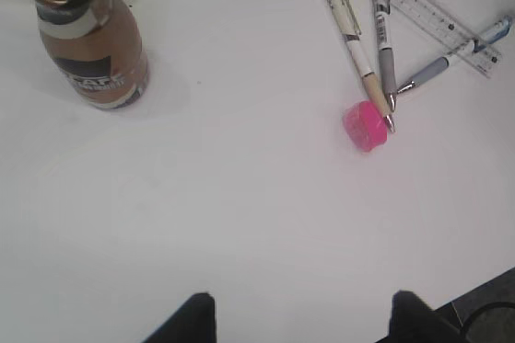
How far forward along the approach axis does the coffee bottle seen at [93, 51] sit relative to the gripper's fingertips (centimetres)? 18
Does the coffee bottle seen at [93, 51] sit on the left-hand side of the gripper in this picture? yes
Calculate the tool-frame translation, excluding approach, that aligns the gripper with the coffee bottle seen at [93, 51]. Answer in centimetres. left by 12 / up by 6
